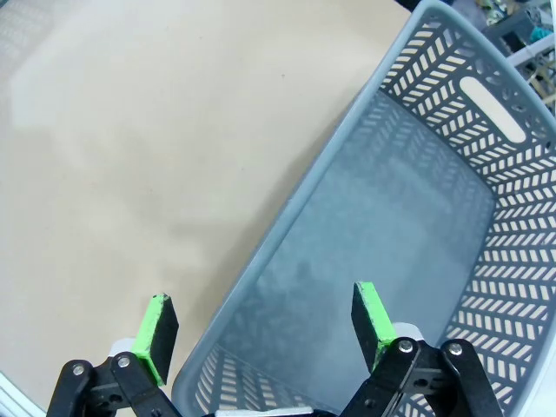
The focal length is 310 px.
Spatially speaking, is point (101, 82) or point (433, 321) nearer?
point (101, 82)

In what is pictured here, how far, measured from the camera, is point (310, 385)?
0.798 feet

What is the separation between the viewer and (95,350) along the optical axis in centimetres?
21.5

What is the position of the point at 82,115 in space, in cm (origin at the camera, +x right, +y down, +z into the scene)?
(-17.3, -8.9, 23.4)

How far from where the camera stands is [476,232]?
29.1 centimetres

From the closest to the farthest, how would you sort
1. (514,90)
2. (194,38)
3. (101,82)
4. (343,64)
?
(514,90), (101,82), (194,38), (343,64)

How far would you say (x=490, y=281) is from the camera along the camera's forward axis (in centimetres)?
25.4

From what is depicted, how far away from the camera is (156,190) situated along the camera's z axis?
0.24 m

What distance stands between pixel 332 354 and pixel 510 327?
0.16 meters

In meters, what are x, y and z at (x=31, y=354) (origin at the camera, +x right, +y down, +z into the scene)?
(-0.221, 0.124, 0.201)

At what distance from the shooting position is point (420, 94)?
26.0 centimetres

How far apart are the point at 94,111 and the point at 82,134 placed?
0.02m

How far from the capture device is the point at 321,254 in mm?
257

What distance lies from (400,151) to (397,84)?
0.212ft

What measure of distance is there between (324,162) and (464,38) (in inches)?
6.61

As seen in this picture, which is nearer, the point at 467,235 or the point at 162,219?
the point at 162,219

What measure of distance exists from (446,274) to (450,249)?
0.03 m

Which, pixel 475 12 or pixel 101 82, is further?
pixel 475 12

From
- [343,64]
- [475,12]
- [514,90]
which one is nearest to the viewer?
[514,90]

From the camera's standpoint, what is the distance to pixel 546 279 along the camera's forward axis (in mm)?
191

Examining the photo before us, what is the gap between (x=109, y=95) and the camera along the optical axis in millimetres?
240

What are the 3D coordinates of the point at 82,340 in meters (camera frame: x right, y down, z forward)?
(-0.163, 0.104, 0.214)

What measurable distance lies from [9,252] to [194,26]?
274 mm
